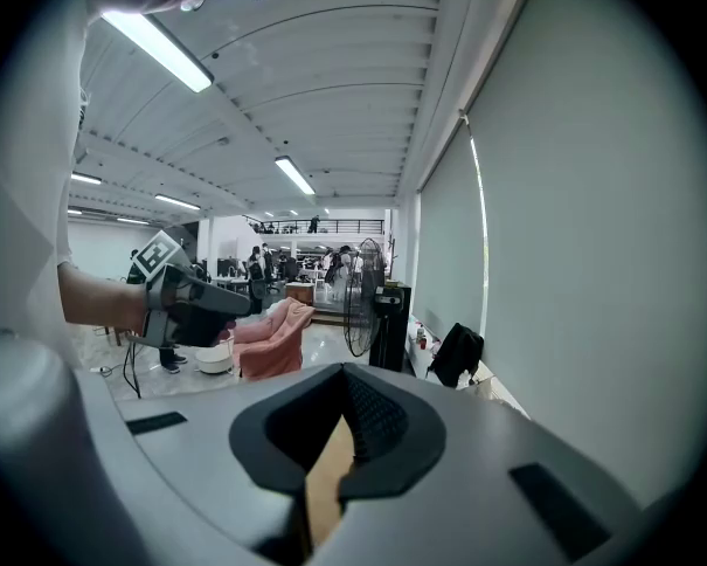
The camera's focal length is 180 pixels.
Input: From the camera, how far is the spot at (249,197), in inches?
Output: I'd say 153.2 in.
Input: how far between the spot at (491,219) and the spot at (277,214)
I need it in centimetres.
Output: Estimated: 526.4 cm.
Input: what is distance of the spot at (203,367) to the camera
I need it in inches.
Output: Depth: 60.2 in.
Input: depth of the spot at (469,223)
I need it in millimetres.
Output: 1339 mm.
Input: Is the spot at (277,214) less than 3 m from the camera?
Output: nope
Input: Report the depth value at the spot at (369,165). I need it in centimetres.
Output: About 267.7 cm.
